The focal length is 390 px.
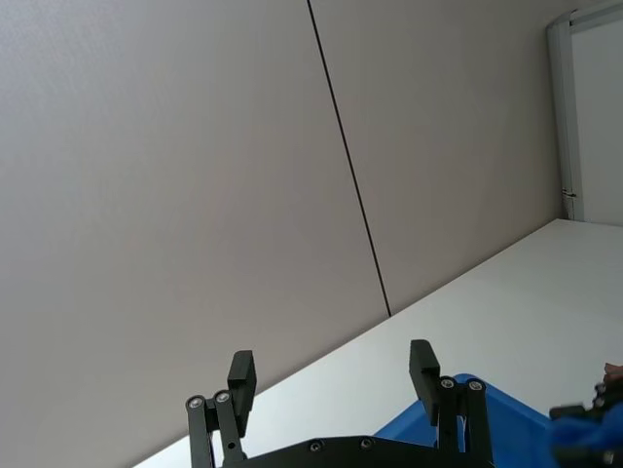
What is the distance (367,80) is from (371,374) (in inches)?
15.52

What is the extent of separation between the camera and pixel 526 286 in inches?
22.77

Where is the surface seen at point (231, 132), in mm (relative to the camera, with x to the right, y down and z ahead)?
(-99, -115, 461)

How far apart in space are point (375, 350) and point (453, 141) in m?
0.347

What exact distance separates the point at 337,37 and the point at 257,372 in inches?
18.14

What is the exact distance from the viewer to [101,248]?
41.7 centimetres

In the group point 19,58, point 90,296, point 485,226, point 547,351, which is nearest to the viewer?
point 19,58

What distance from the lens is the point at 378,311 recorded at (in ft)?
1.955

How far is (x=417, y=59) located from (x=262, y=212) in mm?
321

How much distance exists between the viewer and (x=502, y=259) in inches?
26.22

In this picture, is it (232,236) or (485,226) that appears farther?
(485,226)

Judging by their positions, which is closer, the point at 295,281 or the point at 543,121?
the point at 295,281

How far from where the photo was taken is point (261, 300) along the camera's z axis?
509mm

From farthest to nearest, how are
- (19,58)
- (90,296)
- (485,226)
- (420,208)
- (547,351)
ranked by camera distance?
(485,226) > (420,208) > (547,351) > (90,296) > (19,58)

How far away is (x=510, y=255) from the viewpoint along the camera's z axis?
673mm

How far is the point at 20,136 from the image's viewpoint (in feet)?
1.221

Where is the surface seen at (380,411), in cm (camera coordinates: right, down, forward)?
(7.6, 20.7, 43.1)

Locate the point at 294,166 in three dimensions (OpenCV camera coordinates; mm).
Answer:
(-24, -81, 502)

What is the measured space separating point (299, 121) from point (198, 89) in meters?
0.130

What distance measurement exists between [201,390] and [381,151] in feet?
1.332

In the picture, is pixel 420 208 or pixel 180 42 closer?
pixel 180 42

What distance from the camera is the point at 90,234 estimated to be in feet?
1.344

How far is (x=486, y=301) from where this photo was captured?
569 mm
